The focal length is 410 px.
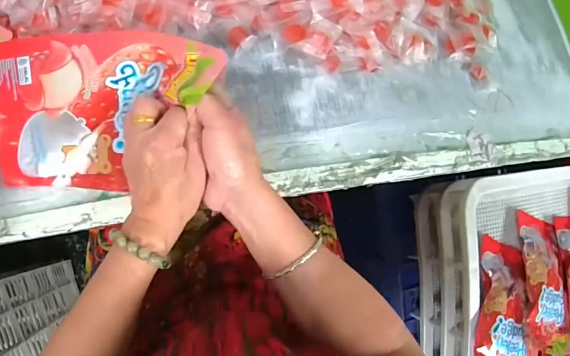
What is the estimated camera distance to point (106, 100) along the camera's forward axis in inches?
13.38

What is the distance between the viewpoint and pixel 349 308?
0.976 feet

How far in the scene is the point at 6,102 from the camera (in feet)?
0.95

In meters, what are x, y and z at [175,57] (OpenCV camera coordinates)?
(-0.087, -0.103, 0.323)

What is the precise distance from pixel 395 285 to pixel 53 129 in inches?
23.75

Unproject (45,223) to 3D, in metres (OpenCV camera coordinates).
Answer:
(-0.237, 0.043, 0.352)

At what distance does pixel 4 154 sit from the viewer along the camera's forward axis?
317mm

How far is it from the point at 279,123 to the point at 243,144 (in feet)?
0.37

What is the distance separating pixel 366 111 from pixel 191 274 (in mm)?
273

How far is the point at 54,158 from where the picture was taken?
346mm

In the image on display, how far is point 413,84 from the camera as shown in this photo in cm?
44.6

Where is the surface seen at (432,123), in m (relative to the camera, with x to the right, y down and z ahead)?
(0.173, -0.065, 0.446)

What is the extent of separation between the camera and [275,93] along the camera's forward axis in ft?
1.35

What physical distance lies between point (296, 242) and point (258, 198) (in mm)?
44

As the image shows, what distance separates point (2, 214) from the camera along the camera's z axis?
34.2 cm

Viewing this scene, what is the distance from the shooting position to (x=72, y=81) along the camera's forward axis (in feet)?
1.02

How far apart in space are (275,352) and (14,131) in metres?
0.30
